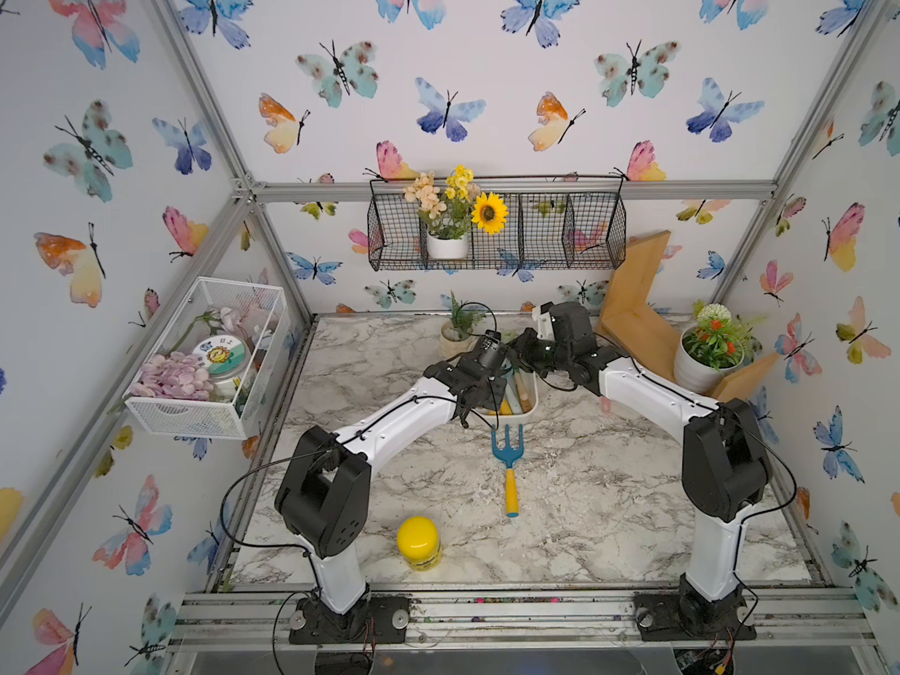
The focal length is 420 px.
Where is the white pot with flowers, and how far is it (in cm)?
(446, 211), 88.1 cm
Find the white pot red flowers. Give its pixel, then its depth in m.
(717, 344), 0.841 m
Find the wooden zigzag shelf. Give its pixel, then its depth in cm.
(649, 336), 108.9 cm
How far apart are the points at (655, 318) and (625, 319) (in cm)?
8.9
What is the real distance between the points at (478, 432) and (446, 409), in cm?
41.0
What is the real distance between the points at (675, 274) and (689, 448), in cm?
76.0
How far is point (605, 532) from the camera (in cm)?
85.4
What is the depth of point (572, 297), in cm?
123.0
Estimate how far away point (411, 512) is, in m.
0.879
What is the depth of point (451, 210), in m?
0.878
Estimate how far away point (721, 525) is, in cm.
54.4
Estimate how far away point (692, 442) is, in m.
0.511
